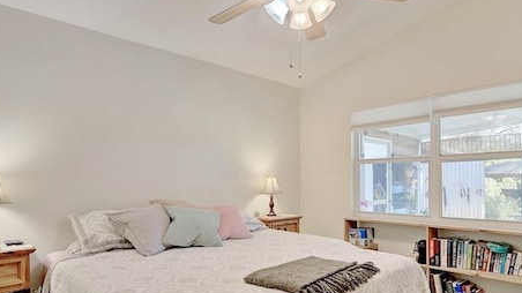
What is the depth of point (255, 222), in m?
3.36
